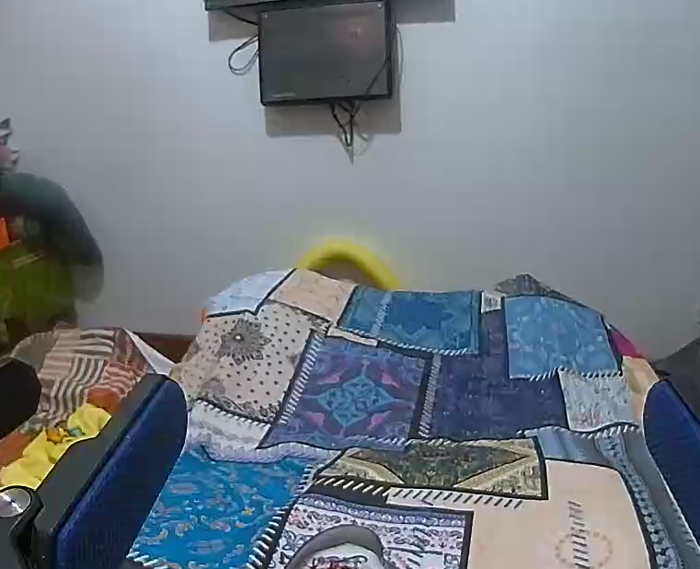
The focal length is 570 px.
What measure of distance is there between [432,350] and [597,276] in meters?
0.938

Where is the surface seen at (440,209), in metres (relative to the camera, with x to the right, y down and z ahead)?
(0.269, -0.224, 1.682)

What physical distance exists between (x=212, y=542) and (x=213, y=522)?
0.028m

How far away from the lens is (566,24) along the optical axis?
1.435 m

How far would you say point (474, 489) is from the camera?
21.67 inches

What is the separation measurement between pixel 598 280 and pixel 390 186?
0.716 meters

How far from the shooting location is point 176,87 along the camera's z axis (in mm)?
1711

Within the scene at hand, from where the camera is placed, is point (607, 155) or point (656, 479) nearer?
point (656, 479)

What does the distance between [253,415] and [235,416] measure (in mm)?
27

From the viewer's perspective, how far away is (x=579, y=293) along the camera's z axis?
168.9 cm

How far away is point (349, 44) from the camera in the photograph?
1502mm

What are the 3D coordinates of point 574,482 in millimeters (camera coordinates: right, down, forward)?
(233, 218, 550)

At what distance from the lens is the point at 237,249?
72.30 inches

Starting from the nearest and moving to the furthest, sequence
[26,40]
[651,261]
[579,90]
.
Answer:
[579,90] < [651,261] < [26,40]

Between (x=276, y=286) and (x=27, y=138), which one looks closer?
(x=276, y=286)

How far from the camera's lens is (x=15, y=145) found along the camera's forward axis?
189.2 centimetres

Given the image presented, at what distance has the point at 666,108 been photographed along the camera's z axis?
4.764 feet

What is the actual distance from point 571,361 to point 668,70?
3.612ft

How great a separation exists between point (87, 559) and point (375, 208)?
1664mm

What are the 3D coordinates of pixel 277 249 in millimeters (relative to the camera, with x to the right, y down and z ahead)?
(-233, -111, 1812)

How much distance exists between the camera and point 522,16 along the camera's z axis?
145.3 cm

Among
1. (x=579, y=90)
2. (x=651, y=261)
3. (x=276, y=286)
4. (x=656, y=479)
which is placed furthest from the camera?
(x=651, y=261)

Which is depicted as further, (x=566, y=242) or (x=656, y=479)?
(x=566, y=242)
